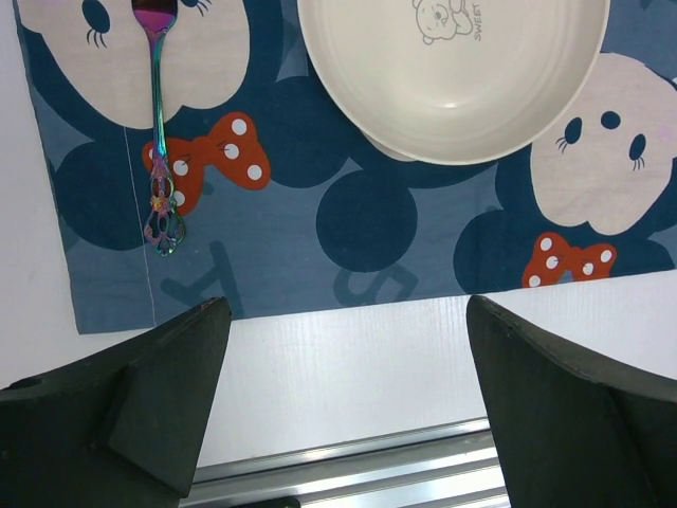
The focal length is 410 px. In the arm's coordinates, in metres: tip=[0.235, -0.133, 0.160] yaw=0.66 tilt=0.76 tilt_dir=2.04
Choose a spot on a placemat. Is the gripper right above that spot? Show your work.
Placemat: pixel (307, 219)
Where the gripper would land: (313, 255)
Error right in the image ~ -0.005 m
Error up in the image ~ 0.025 m
Image right, in the arm's axes = (cos(yaw), sin(yaw)) = (cos(0.66), sin(0.66)) = (0.790, 0.613)
Image up, in the arm's axes = (-sin(yaw), cos(yaw)) = (-0.613, 0.790)
Move = error right * image right + error up * image up = -0.005 * (0.790, 0.613) + 0.025 * (-0.613, 0.790) = (-0.019, 0.017) m
Goal = tip + move = (0.235, -0.133) + (-0.019, 0.017) = (0.216, -0.116) m
Distance to move = sqrt((-0.019)**2 + 0.017**2) = 0.025 m
Lined up (within 0.02 m)? 0.025 >= 0.02, so no
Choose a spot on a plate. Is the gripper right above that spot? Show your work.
Plate: pixel (450, 82)
Where the gripper would land: (313, 255)
Error right in the image ~ 0.094 m
Error up in the image ~ 0.118 m
Image right, in the arm's axes = (cos(yaw), sin(yaw)) = (cos(0.66), sin(0.66)) = (0.790, 0.613)
Image up, in the arm's axes = (-sin(yaw), cos(yaw)) = (-0.613, 0.790)
Move = error right * image right + error up * image up = 0.094 * (0.790, 0.613) + 0.118 * (-0.613, 0.790) = (0.002, 0.151) m
Goal = tip + move = (0.235, -0.133) + (0.002, 0.151) = (0.237, 0.018) m
Distance to move = sqrt(0.002**2 + 0.151**2) = 0.151 m
Lined up (within 0.02 m)? 0.151 >= 0.02, so no
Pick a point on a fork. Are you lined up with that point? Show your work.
Fork: pixel (156, 15)
Where the gripper would land: (313, 255)
Error right in the image ~ -0.094 m
Error up in the image ~ 0.151 m
Image right, in the arm's axes = (cos(yaw), sin(yaw)) = (cos(0.66), sin(0.66)) = (0.790, 0.613)
Image up, in the arm's axes = (-sin(yaw), cos(yaw)) = (-0.613, 0.790)
Move = error right * image right + error up * image up = -0.094 * (0.790, 0.613) + 0.151 * (-0.613, 0.790) = (-0.167, 0.062) m
Goal = tip + move = (0.235, -0.133) + (-0.167, 0.062) = (0.068, -0.071) m
Distance to move = sqrt((-0.167)**2 + 0.062**2) = 0.178 m
Lined up (within 0.02 m)? 0.178 >= 0.02, so no
